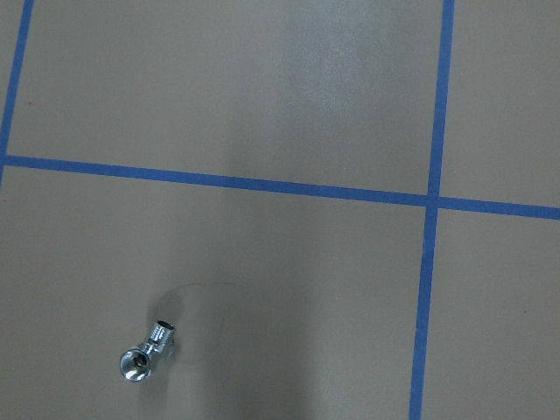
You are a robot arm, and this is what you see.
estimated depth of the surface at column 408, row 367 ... 342 millimetres
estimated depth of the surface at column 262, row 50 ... 378 millimetres
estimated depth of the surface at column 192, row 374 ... 355 millimetres
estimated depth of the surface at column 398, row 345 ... 344 millimetres
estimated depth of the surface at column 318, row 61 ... 372 millimetres
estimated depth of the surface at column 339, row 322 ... 350 millimetres
